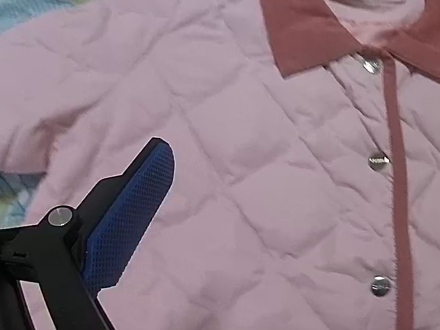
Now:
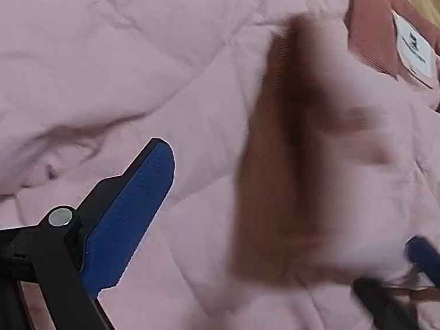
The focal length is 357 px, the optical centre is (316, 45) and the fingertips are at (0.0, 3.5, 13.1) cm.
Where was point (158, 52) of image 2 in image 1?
[102, 74]
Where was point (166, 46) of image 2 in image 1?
[107, 69]
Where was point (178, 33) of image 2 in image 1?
[113, 60]
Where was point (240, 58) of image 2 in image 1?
[159, 58]
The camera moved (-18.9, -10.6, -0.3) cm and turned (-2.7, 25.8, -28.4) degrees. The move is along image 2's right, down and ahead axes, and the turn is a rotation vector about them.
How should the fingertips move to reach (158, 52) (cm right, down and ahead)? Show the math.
Match in image 1: (102, 74)
Lens distortion: too large to triangulate
Depth by eye ≈ 16.4 cm
Right of the camera ≈ -7.8 cm
Down from the camera ≈ 0.3 cm
From the fingertips = (right, down, depth) - fingertips = (-7.8, 0.3, 16.4) - (0.0, 3.5, 13.1) = (-7.8, -3.2, 3.3) cm
Between the fingers? no
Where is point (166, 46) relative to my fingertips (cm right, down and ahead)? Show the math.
Match in image 1: (107, 69)
Lens distortion: too large to triangulate
Depth by eye ≈ 16.9 cm
Right of the camera ≈ -7.6 cm
Down from the camera ≈ 0.0 cm
From the fingertips = (right, down, depth) - fingertips = (-7.6, 0.0, 16.9) - (0.0, 3.5, 13.1) = (-7.6, -3.5, 3.8) cm
Between the fingers? no
